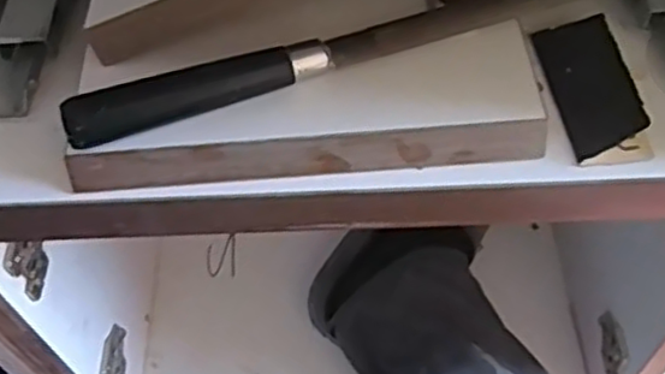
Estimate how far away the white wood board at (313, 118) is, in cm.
37.3
